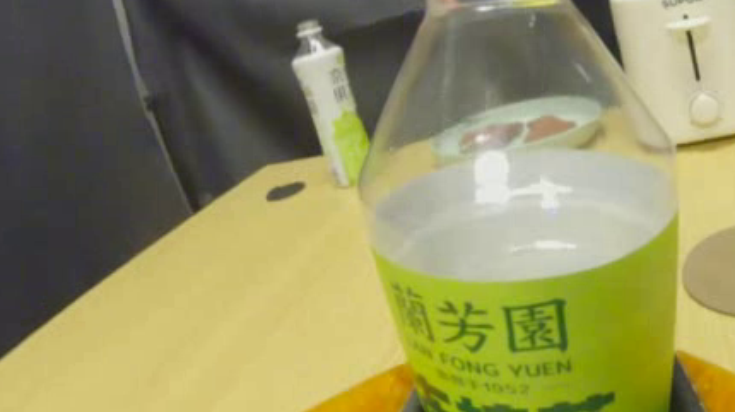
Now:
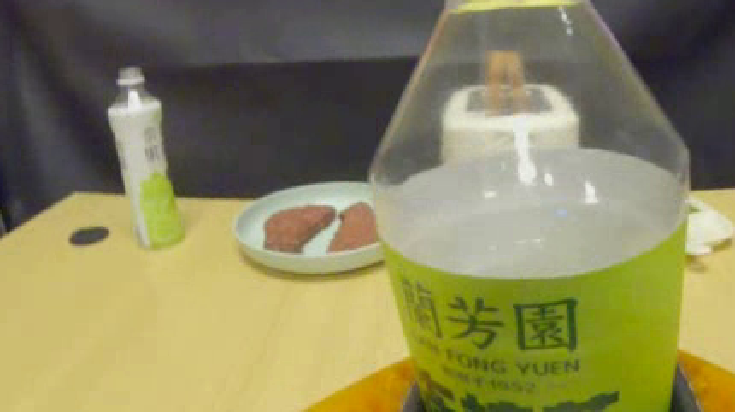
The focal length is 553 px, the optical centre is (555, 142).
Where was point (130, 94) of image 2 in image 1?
[311, 43]
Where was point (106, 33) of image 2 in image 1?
[271, 14]
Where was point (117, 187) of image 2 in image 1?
[307, 142]
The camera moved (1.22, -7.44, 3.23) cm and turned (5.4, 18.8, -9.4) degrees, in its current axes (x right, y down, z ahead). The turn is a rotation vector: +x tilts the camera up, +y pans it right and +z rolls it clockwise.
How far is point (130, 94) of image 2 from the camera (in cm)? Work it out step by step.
Match in image 1: (311, 43)
Lens distortion: too large to triangulate
Depth by eye ≈ 41.8 cm
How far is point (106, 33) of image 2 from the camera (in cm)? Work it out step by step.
Match in image 1: (271, 14)
Lens distortion: too large to triangulate
Depth by eye ≈ 58.0 cm
